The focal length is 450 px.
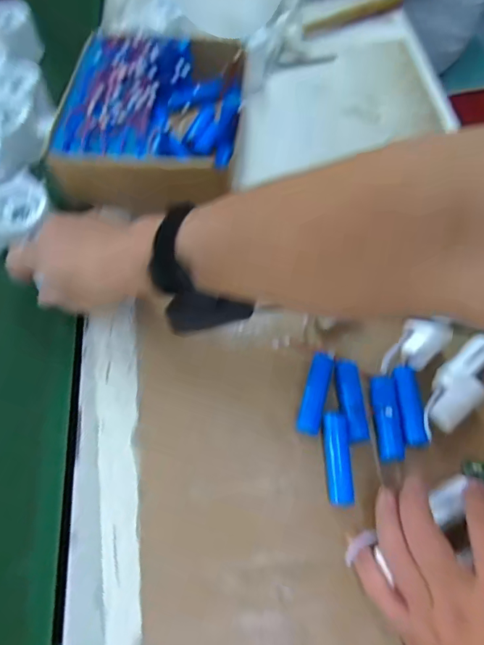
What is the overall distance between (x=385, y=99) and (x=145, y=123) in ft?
1.07

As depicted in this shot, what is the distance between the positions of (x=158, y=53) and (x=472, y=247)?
1.445 feet

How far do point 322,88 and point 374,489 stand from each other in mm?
496

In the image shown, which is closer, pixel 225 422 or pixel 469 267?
pixel 469 267

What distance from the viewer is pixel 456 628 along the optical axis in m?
0.26

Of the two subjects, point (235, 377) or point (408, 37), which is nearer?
point (235, 377)

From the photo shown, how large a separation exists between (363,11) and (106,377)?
66.0 cm

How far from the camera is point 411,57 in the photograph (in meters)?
0.61

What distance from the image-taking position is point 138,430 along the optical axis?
38.2 cm

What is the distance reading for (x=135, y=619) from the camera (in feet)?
1.03

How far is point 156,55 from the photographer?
1.590 ft

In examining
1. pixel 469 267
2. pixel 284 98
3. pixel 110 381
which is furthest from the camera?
pixel 284 98

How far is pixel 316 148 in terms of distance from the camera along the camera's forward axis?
0.57 meters

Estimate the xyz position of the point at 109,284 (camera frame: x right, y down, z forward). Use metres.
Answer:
(-0.103, -0.030, 0.350)

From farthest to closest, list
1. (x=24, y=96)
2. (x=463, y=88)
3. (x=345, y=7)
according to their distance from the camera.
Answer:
(x=463, y=88) > (x=345, y=7) > (x=24, y=96)

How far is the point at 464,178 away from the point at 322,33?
547mm

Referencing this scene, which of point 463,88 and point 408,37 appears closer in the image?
point 408,37

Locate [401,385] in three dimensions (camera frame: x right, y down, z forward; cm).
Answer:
(13.4, 5.3, 37.7)

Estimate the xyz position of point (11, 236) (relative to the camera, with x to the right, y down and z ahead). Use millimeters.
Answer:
(-226, -84, 438)

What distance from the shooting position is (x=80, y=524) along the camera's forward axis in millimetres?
346

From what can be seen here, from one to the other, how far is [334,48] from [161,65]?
25.7 cm

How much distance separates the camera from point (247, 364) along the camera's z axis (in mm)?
423

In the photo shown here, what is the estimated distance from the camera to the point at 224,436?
0.40 metres
